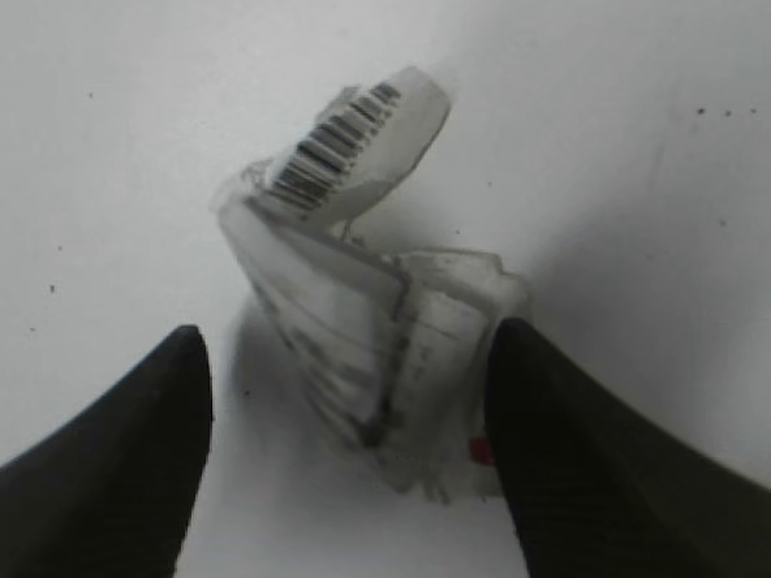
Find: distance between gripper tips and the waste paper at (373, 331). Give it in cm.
About 2.7 centimetres.
